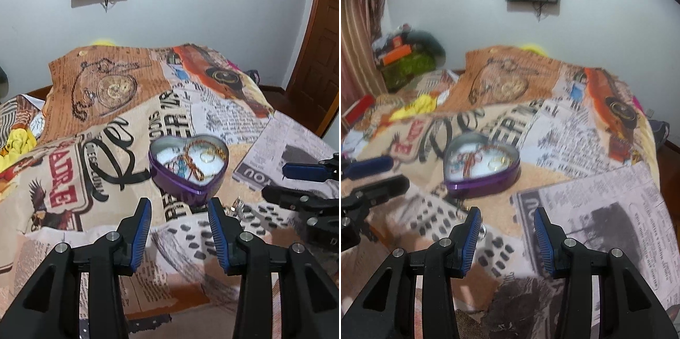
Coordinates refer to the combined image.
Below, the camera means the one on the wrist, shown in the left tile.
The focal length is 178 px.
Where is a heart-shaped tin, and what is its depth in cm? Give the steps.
Position in the image: (189, 165)
Endpoints: (151, 172), (227, 168)
Apparent size = √((227 − 151)² + (172 − 168)²) = 76 px
Physical size ≈ 8.6 cm
Distance from the camera = focal length × physical size ÷ apparent size = 178 × 8.6 ÷ 76 = 20.1 cm
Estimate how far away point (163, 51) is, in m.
0.72
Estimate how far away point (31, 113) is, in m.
0.61
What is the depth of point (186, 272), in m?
0.13
